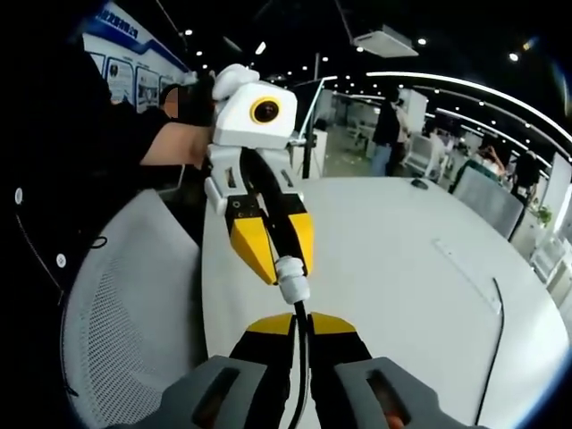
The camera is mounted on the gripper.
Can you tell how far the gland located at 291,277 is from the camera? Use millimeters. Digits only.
120
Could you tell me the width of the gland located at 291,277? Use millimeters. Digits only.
18
